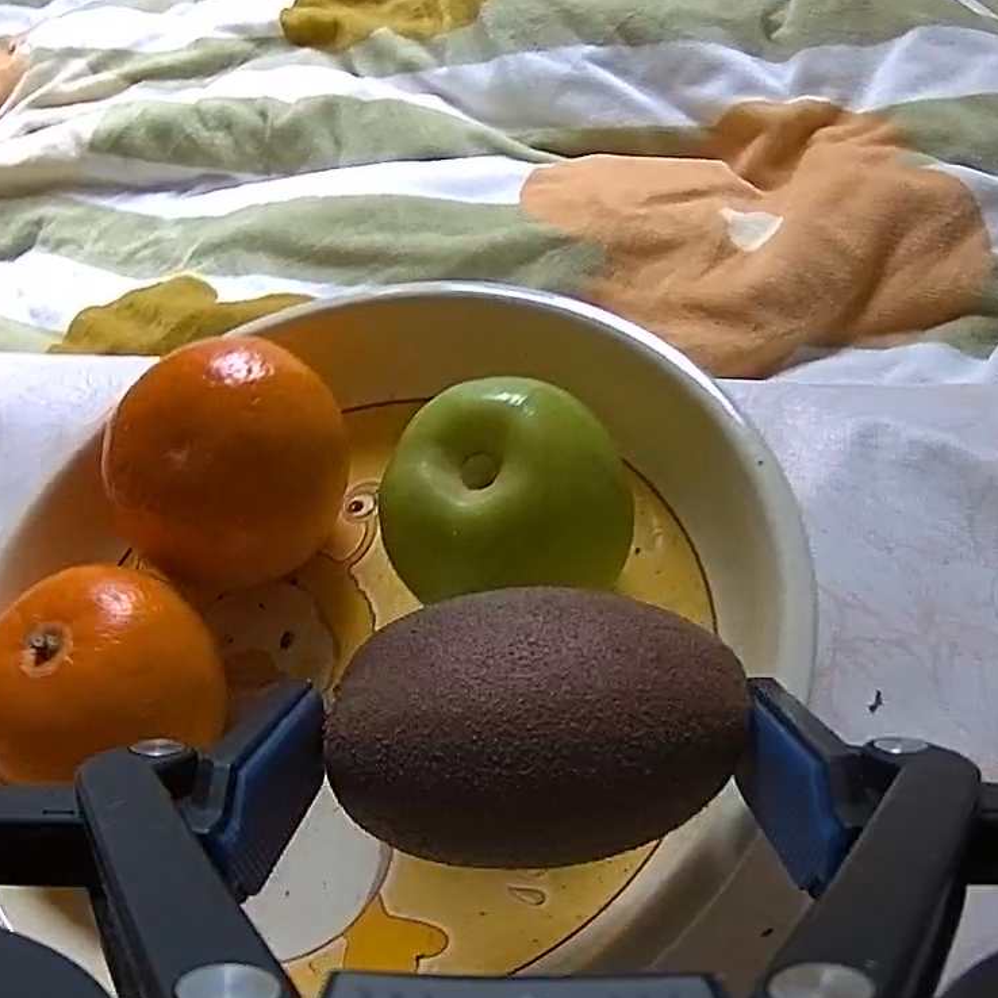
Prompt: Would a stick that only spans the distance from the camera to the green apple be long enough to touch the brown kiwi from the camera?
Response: Yes

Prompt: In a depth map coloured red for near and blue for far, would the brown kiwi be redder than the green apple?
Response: Yes

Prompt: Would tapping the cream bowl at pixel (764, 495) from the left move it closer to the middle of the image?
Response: No

